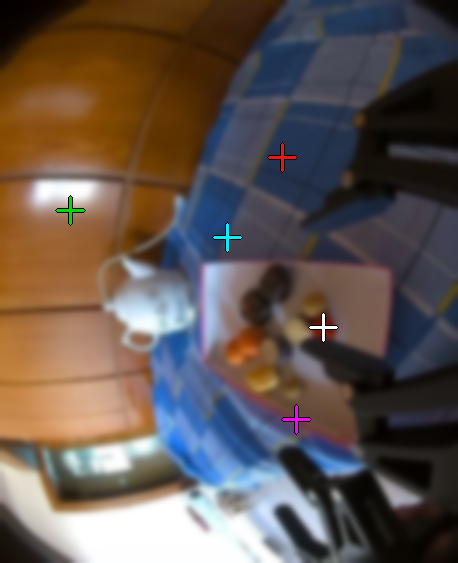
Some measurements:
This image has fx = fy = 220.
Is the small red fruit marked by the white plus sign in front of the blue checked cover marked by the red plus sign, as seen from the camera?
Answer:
Yes
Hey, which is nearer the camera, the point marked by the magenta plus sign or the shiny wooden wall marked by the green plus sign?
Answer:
The point marked by the magenta plus sign
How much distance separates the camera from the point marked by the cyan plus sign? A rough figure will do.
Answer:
Approx. 36cm
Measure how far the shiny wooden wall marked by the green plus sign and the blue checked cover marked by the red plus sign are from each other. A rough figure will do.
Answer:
Approx. 46cm
